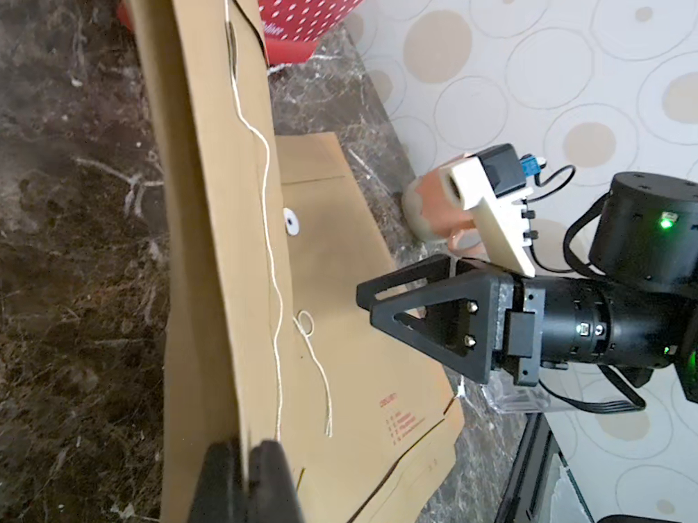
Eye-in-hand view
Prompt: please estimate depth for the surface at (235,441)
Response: 3.5 inches

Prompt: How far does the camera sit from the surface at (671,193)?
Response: 13.2 inches

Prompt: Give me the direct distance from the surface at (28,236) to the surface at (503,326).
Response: 11.5 inches

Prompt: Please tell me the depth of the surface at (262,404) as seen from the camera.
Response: 3.8 inches

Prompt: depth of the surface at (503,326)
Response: 13.2 inches

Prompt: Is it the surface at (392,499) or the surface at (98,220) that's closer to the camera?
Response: The surface at (98,220)

